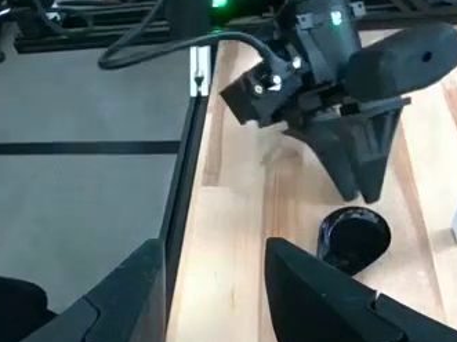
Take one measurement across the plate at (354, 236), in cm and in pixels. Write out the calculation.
Physical size ≈ 4.6 cm
Edge pixels: (322, 223), (383, 253)
Apparent size = √((383 - 322)² + (253 - 223)²) = 68 px
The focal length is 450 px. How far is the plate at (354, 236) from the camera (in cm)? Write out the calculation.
Depth = focal length × physical size / apparent size = 450 × 4.6 / 68 = 30.4 cm
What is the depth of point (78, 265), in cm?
133.6
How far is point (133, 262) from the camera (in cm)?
9.3
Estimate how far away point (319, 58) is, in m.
0.309
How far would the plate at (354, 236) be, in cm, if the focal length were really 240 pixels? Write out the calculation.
Depth = focal length × physical size / apparent size = 240 × 4.6 / 68 = 16.2 cm
